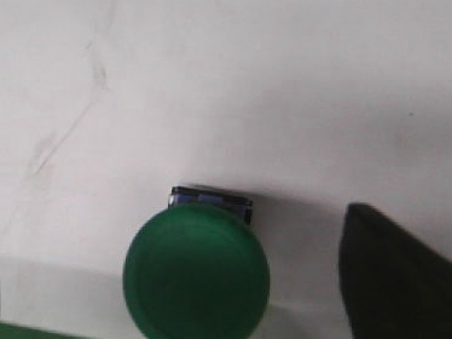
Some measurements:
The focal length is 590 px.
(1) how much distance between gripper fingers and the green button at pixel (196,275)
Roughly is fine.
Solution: approx 0.04 meters
